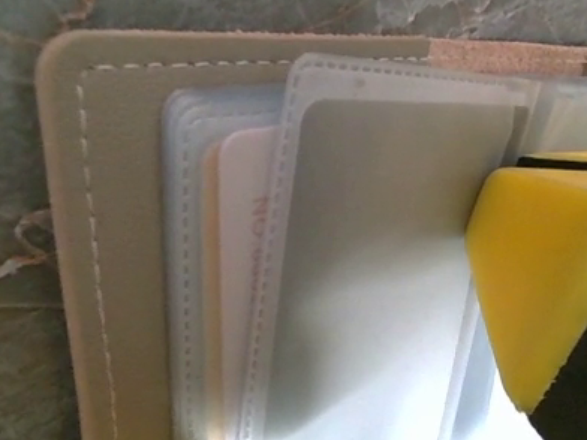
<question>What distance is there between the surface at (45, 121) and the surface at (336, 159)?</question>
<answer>Approx. 1.6in</answer>
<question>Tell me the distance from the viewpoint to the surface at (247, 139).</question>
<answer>Approx. 3.1in</answer>
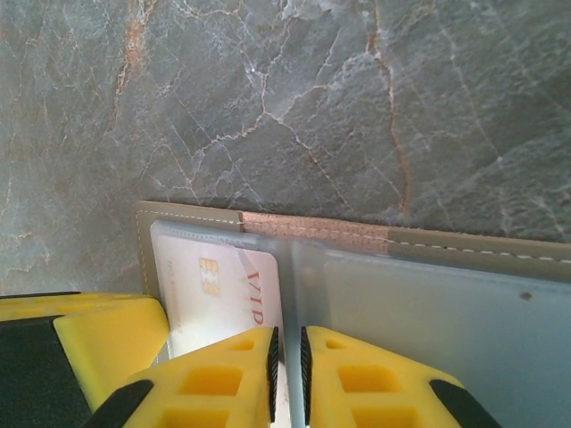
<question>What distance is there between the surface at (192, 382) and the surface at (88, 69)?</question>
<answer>Approx. 4.9in</answer>
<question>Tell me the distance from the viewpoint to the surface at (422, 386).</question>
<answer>Approx. 2.4in</answer>
